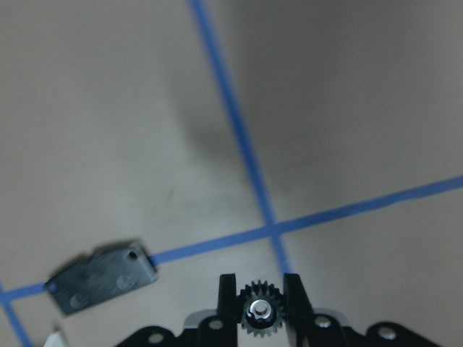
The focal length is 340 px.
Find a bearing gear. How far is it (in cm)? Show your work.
Location: (262, 316)
Endpoints: (243, 310), (282, 306)
Apparent size = √((282 - 243)² + (310 - 306)²) = 39 px
Real size ≈ 1.8 cm
Depth = focal length · real size / apparent size = 340 · 1.8 / 39 = 15.7 cm
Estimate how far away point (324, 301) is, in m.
0.294
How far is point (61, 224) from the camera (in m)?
0.273
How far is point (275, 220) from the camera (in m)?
0.274
